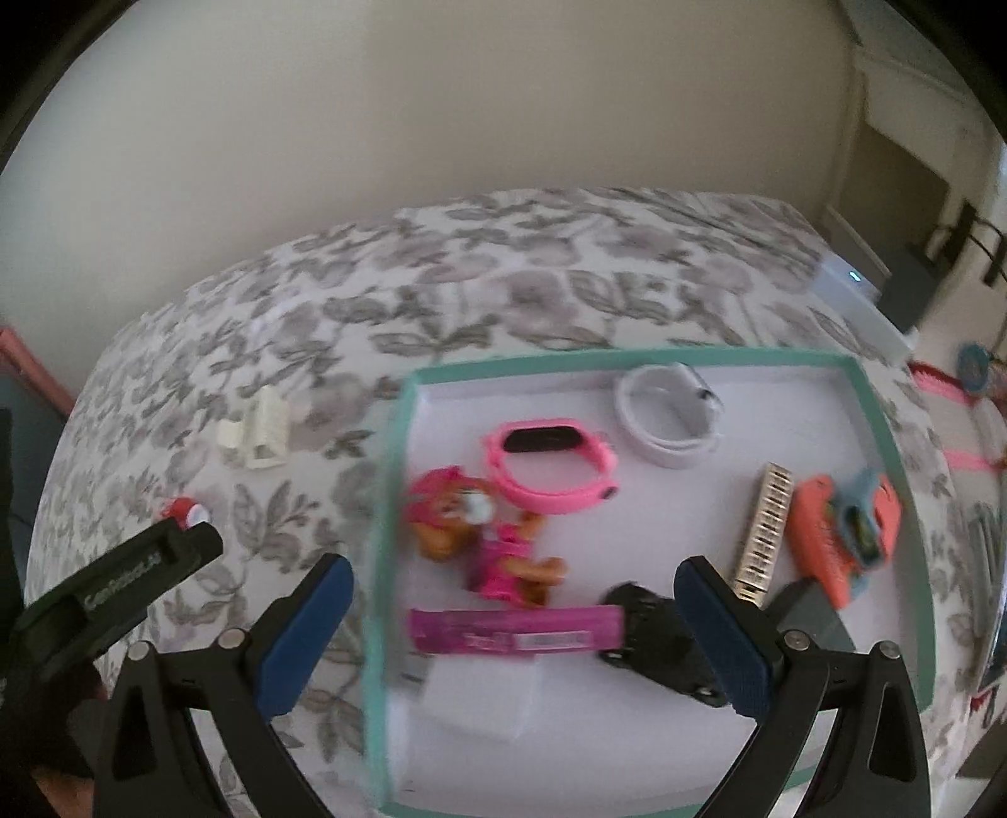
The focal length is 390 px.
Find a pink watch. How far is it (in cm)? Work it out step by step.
Position in the image: (557, 433)
Endpoints: (487, 472), (617, 461)
Span in pixels = √((617 − 487)² + (472 − 461)²) = 130 px
Real span ≈ 6.2 cm
Depth = focal length × real span ÷ span in pixels = 390 × 6.2 ÷ 130 = 18.6 cm
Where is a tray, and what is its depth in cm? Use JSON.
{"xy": [610, 745], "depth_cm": 13.2}
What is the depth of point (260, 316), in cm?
33.2
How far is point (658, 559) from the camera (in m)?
0.17
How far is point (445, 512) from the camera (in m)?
0.17
